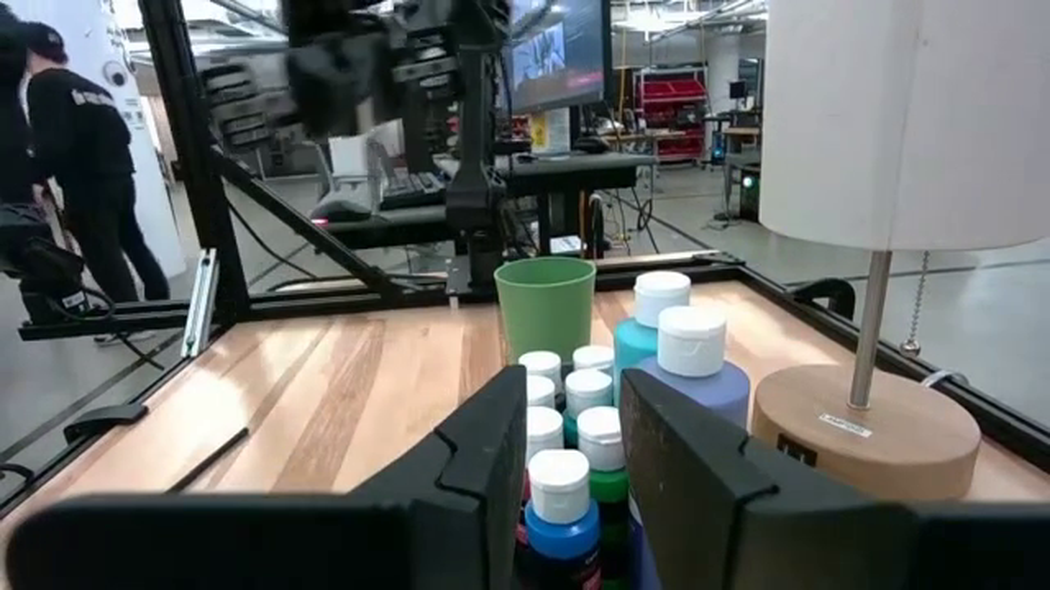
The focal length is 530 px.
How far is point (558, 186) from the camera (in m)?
1.307
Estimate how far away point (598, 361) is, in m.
0.329
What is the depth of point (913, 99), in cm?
26.5
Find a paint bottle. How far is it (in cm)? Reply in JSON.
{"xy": [599, 418], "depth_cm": 26.5}
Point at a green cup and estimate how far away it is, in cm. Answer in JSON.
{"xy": [542, 310], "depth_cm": 42.8}
